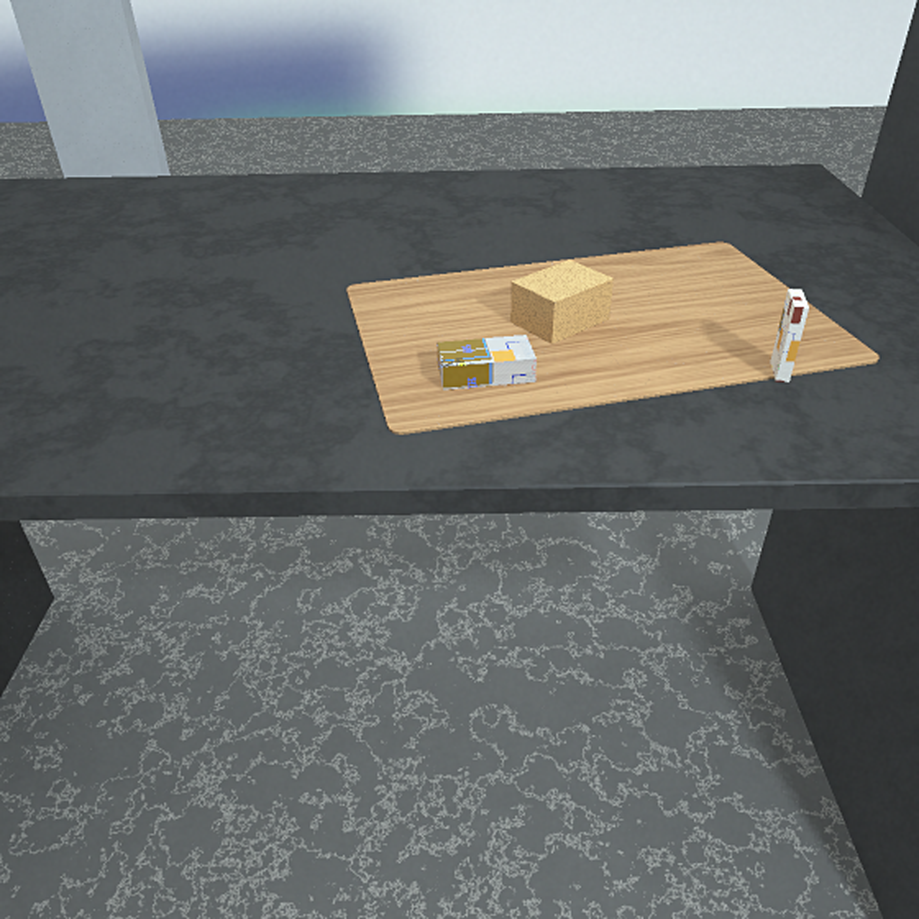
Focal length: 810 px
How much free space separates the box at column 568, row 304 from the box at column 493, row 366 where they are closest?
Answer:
37 mm
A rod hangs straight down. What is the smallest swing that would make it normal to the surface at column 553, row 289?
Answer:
1°
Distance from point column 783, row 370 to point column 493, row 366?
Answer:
247 mm
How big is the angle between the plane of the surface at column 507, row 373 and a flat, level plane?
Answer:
90°
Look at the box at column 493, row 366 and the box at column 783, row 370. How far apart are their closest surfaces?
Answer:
206 mm
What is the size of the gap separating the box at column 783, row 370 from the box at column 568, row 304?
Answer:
157 mm
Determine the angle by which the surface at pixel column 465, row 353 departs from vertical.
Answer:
90°
